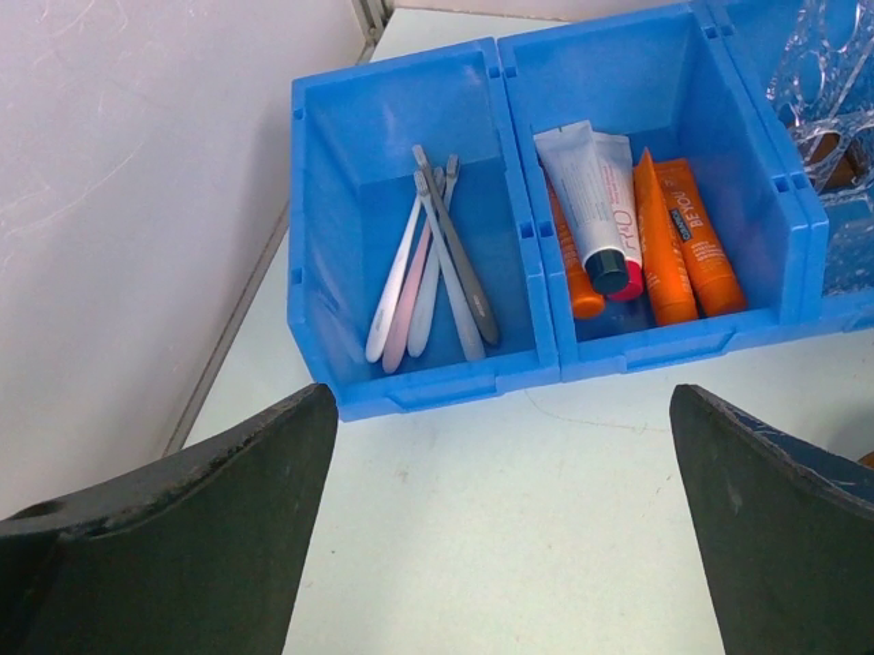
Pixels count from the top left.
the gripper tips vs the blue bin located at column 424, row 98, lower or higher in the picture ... Lower
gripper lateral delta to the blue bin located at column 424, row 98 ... Left 6.2 centimeters
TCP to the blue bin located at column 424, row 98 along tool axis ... 34.7 centimeters
